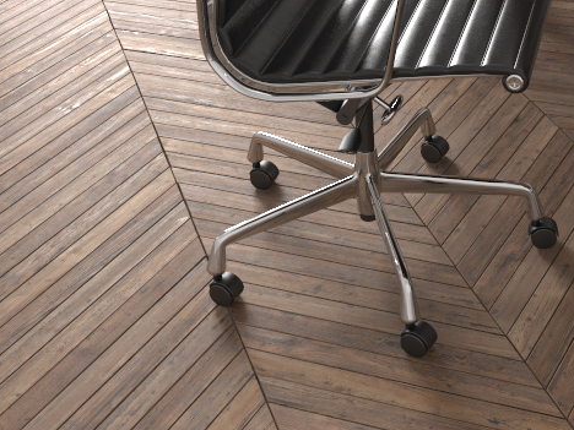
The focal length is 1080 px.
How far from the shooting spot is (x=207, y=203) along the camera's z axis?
238 cm

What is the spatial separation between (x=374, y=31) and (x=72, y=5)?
1721mm

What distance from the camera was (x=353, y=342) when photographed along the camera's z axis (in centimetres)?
197

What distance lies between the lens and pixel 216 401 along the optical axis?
189cm

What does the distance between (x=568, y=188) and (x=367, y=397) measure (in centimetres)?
75

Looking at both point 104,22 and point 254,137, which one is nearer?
point 254,137

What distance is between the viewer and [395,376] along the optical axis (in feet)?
6.21

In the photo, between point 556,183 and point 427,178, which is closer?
point 427,178

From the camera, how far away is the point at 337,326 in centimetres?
201

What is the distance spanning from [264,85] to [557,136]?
97 centimetres

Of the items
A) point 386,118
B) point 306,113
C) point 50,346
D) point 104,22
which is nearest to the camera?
point 386,118

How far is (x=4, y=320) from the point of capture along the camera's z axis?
212cm

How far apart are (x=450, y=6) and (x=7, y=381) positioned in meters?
1.01

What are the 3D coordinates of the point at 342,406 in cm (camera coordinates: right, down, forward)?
(10, 32, 185)

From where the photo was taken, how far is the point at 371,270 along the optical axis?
84.1 inches

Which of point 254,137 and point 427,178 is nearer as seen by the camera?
point 427,178

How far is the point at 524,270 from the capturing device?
2.09m

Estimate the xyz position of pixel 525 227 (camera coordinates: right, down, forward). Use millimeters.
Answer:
(490, 26, 2204)

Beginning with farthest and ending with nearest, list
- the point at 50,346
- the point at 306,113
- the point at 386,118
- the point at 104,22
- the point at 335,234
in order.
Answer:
the point at 104,22 > the point at 306,113 > the point at 335,234 > the point at 50,346 > the point at 386,118

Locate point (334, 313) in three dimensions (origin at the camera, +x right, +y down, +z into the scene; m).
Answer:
(0.09, 0.18, 2.04)

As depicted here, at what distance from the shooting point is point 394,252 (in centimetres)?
193

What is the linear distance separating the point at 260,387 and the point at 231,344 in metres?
0.12

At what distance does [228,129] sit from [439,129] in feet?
1.67
